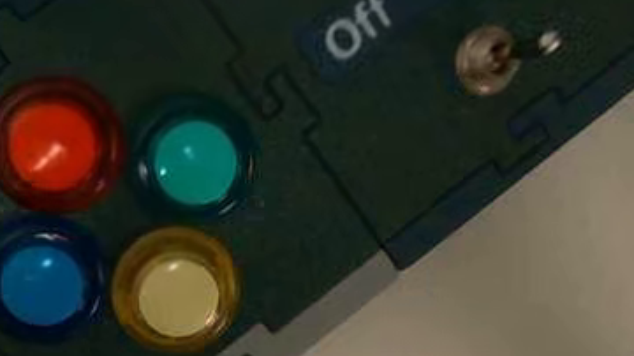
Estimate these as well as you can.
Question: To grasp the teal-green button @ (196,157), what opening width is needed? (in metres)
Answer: 0.021 m

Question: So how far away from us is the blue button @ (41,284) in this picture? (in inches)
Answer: 7.3 in

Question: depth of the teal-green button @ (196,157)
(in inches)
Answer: 7.2 in

